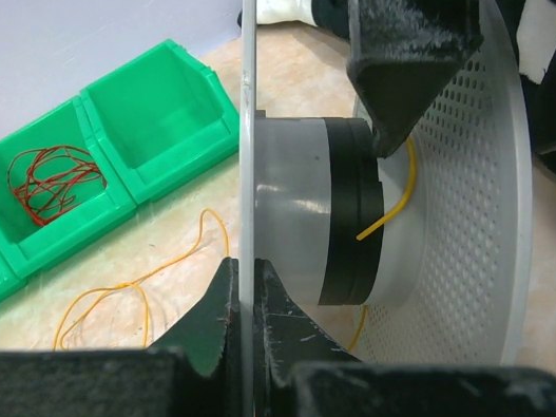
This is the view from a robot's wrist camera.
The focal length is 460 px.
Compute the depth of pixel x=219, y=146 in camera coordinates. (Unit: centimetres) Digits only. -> 41.1
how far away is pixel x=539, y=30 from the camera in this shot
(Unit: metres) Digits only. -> 0.251
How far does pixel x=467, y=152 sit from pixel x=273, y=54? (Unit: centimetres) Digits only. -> 47.8
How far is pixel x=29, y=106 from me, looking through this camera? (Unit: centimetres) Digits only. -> 65.2
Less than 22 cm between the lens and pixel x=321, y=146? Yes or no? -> Yes.
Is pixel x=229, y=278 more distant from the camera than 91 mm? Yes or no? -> Yes.
